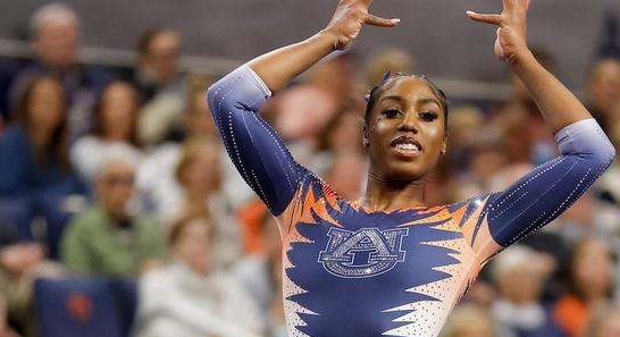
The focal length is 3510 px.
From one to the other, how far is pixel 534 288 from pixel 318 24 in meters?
4.76

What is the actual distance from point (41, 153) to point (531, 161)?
3337 millimetres

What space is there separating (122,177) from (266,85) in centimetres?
830

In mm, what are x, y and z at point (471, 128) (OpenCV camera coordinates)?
(928, -228, 20174)

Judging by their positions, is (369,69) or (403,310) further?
(369,69)

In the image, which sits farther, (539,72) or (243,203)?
(243,203)

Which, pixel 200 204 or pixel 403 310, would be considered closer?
pixel 403 310

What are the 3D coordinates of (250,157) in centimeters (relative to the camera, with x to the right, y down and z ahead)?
(-14, -3, 826)

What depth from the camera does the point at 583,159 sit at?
805 centimetres

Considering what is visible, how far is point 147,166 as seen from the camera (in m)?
18.4

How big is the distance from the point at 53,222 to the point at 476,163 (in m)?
3.10

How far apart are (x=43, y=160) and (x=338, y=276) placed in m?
10.1

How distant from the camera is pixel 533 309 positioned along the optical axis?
1759 cm

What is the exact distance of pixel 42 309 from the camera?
1553cm

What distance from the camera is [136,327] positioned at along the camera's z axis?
16142 millimetres

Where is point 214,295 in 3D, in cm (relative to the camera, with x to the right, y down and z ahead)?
(-45, 60, 1663)

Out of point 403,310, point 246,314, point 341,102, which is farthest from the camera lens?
point 341,102

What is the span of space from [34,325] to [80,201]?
214 centimetres

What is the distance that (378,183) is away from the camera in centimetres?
838

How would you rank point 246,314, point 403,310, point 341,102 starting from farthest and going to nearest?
point 341,102 → point 246,314 → point 403,310

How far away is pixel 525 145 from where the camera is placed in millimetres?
20131

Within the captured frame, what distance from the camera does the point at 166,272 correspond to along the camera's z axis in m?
16.3

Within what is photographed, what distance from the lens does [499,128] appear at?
20.2m
